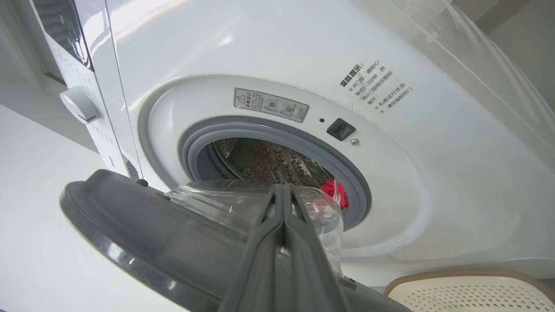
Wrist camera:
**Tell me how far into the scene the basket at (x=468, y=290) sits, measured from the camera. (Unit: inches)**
It's about 14.0 inches away.

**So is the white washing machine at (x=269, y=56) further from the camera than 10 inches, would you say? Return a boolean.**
false

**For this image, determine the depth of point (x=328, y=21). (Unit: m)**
I'd estimate 0.133 metres.

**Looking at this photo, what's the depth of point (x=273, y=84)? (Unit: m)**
Depth: 0.201 metres.

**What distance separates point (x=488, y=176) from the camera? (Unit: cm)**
About 18.8 centimetres from the camera.

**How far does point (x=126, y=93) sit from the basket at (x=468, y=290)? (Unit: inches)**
roughly 24.3 inches

